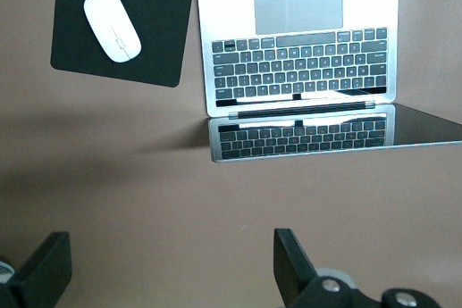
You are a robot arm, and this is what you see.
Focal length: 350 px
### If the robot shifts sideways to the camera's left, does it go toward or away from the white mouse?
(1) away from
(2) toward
(2) toward

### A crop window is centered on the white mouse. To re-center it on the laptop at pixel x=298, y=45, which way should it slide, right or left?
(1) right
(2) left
(1) right

